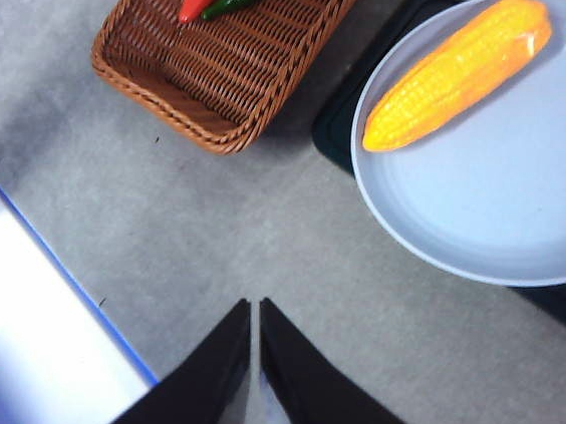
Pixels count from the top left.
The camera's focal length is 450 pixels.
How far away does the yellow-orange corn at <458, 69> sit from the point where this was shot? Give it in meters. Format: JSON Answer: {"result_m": 0.29}
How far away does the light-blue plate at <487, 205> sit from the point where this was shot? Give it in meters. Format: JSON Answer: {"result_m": 0.30}
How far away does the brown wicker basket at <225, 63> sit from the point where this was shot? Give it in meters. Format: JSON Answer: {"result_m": 0.41}
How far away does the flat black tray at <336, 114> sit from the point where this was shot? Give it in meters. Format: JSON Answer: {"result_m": 0.36}
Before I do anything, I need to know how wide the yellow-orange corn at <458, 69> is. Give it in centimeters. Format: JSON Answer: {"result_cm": 4}
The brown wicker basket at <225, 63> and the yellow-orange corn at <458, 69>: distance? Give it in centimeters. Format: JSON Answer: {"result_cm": 20}
